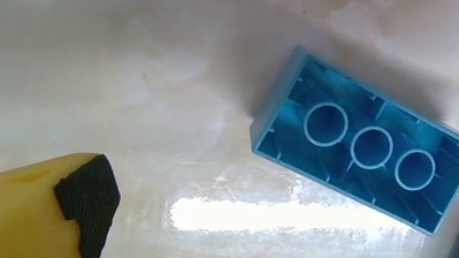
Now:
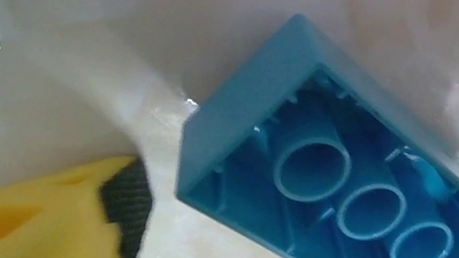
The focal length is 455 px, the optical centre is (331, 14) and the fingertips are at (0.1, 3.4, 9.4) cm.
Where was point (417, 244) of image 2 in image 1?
[412, 170]
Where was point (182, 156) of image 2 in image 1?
[251, 139]
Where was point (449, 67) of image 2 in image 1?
[409, 60]
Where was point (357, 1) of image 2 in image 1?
[333, 31]
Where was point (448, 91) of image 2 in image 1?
[415, 76]
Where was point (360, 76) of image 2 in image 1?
[347, 72]
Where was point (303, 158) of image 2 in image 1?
[321, 123]
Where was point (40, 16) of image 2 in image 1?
[161, 82]
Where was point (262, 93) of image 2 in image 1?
[287, 86]
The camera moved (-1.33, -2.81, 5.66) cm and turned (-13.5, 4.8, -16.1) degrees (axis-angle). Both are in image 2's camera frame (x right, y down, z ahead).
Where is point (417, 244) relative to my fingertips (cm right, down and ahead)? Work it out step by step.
In image 1: (412, 170)
Lens distortion: small
Corrected for the turn = (412, 170) rotated by (13.5, -4.8, 16.1) degrees = (341, 68)
Parallax in y = 68 - 244 = -176 px
Pixels from centre = 68 - 14 = 54 px
Depth = (focal length * move down - pixels from centre * move ahead) / parallax = (455 * (-2.81) - 54 * 5.66) / (-176) = (-1278.55 - 305.64) / (-176) = -1584.19 / (-176) = 9.0 cm
Right of the camera = (x - centre x) * depth / focal length = (417 - 331) * 9.0 / 455 = 1.7 cm
Down from the camera = (y - centre y) * depth / focal length = (244 - 14) * 9.0 / 455 = 4.5 cm
Offset = (right, down, depth) - fingertips = (1.7, 4.5, 9.0) - (0.1, 3.4, 9.4) = (1.6, 1.1, -0.4) cm
Would closing now pinch that exact spot? yes
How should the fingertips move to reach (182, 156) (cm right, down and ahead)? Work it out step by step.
In image 1: (251, 139)
Lens distortion: small
Corrected for the turn = (251, 139) rotated by (13.5, -4.8, 16.1) degrees = (198, 0)
Parallax in y = 0 - 156 = -156 px
Pixels from centre = 0 - 14 = -14 px
Depth = (focal length * move down - pixels from centre * move ahead) / parallax = (455 * (-2.81) - (-14) * 5.66) / (-156) = (-1278.55 - (-79.24)) / (-156) = -1199.31 / (-156) = 7.7 cm
Right of the camera = (x - centre x) * depth / focal length = (182 - 331) * 7.7 / 455 = -2.5 cm
Down from the camera = (y - centre y) * depth / focal length = (156 - 14) * 7.7 / 455 = 2.4 cm
Offset = (right, down, depth) - fingertips = (-2.5, 2.4, 7.7) - (0.1, 3.4, 9.4) = (-2.6, -1.0, -1.7) cm
Would closing now pinch that exact spot? maybe
